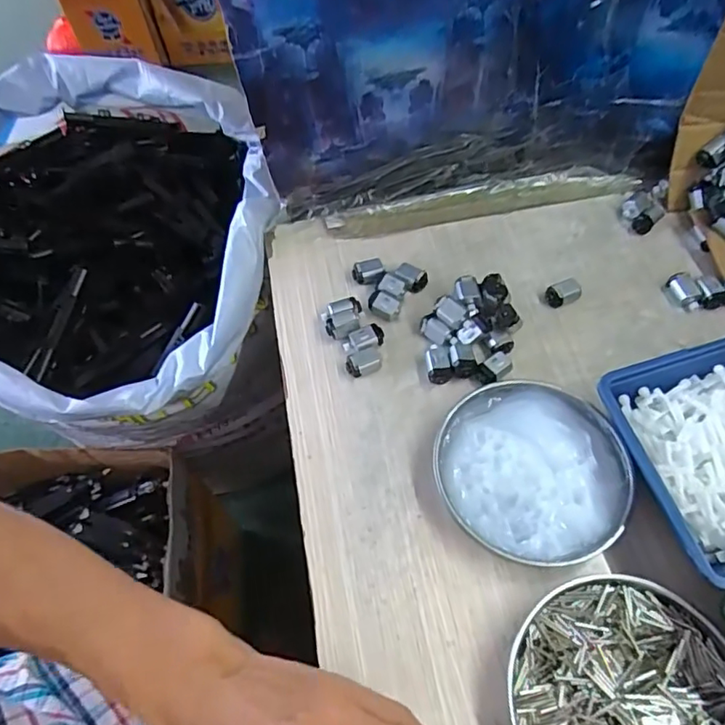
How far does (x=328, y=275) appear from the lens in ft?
1.700

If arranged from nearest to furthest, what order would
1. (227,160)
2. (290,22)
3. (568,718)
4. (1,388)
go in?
1. (568,718)
2. (290,22)
3. (1,388)
4. (227,160)

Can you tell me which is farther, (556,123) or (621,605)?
(556,123)

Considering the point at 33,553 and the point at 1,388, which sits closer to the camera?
the point at 33,553

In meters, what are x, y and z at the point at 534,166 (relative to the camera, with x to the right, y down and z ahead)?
(0.170, -0.193, 0.548)

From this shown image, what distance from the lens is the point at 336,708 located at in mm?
269

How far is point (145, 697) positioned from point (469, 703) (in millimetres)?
183

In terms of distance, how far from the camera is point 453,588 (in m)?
0.366

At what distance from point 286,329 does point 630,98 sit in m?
0.374

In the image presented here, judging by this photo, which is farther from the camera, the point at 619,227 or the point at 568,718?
the point at 619,227

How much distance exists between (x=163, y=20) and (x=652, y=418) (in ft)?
7.879

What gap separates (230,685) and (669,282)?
0.456 meters

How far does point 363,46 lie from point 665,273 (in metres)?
0.325

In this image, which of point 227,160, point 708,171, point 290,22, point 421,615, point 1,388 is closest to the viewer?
point 421,615

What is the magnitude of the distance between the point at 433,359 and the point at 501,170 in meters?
0.228

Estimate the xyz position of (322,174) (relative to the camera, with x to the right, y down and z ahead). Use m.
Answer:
(-0.038, -0.175, 0.518)

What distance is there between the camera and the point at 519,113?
1.630ft

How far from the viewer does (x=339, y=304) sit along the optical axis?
0.472m

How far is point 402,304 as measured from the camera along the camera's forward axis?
1.580ft

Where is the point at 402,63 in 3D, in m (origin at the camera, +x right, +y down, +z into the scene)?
(0.031, -0.236, 0.438)

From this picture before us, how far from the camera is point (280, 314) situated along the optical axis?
1.625ft

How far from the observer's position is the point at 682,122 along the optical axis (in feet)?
1.625

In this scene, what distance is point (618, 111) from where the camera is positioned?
511 mm
